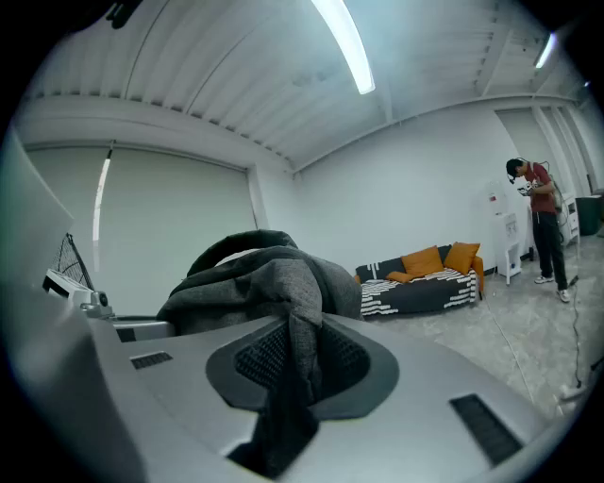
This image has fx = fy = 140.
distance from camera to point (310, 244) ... 2.98m
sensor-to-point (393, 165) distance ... 2.15m
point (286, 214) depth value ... 2.53m
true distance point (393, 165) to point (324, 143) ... 1.41m
